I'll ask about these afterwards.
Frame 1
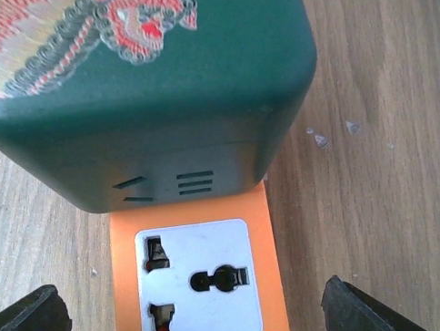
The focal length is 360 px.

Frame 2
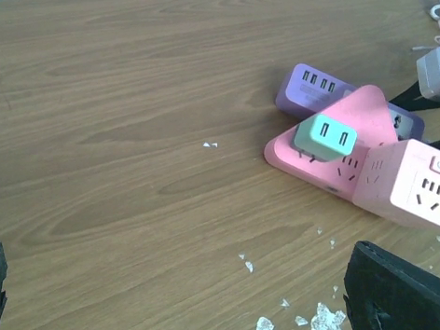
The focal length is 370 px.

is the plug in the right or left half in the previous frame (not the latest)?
Left.
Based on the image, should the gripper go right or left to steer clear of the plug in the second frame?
Left.
